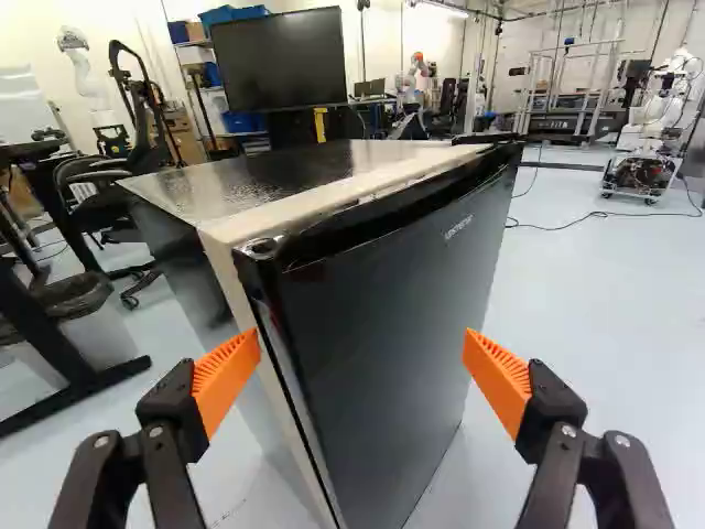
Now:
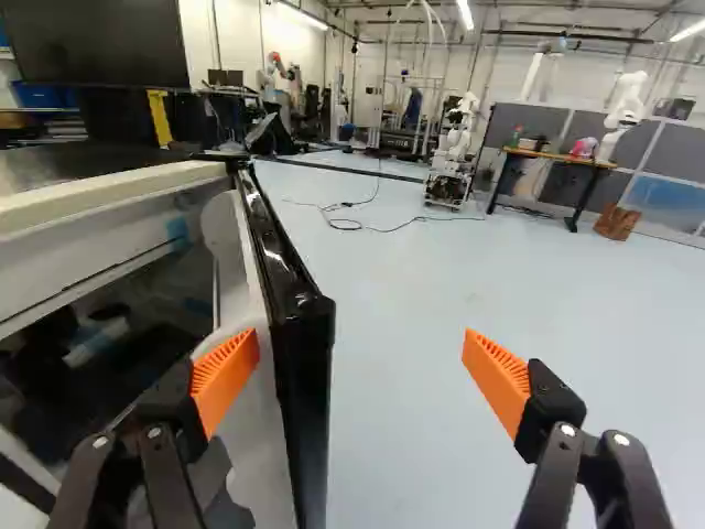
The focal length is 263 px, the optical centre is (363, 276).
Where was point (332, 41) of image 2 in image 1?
[472, 28]
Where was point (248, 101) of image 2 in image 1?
[387, 107]
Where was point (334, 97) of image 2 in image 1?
[472, 86]
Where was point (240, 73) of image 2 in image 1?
[383, 80]
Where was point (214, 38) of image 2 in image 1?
[361, 52]
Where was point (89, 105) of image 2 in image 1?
[274, 127]
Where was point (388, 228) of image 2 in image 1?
[553, 226]
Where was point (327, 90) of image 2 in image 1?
[464, 81]
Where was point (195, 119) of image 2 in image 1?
[347, 129]
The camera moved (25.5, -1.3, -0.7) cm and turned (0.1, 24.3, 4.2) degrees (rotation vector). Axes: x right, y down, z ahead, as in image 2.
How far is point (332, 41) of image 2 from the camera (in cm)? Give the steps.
Match in image 1: (472, 28)
Lens distortion: small
Corrected for the turn = (472, 28) rotated by (-0.1, -24.3, -4.2) degrees = (338, 42)
Shift in x = 338 - 332 = 6 px, too small to triangulate
Depth by eye ≈ 774.5 cm
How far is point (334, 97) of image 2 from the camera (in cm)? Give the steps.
Match in image 1: (472, 86)
Lens distortion: small
Corrected for the turn = (472, 86) rotated by (-0.1, -24.3, -4.2) degrees = (342, 96)
Shift in x = 342 - 334 = 8 px, too small to triangulate
Depth by eye ≈ 774.9 cm
